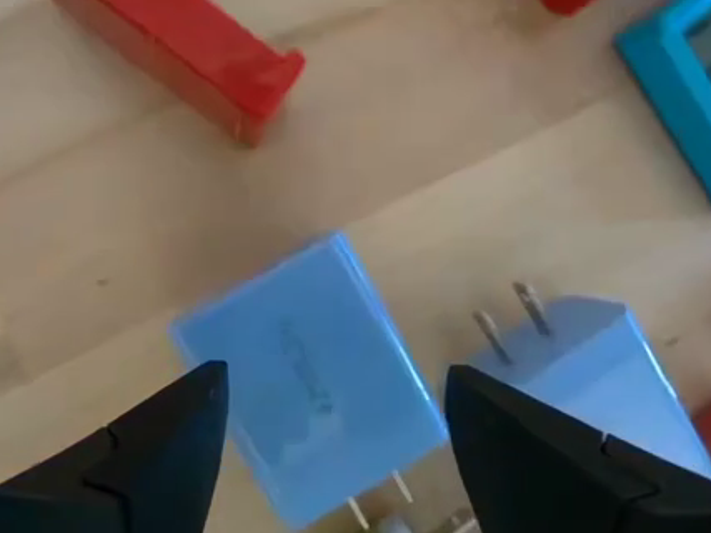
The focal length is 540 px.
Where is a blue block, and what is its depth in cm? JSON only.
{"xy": [337, 418], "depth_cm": 12.2}
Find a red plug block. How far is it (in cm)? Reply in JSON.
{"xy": [174, 34], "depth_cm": 10.5}
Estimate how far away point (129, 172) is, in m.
0.138
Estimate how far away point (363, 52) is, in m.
0.142
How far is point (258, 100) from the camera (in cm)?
10.8
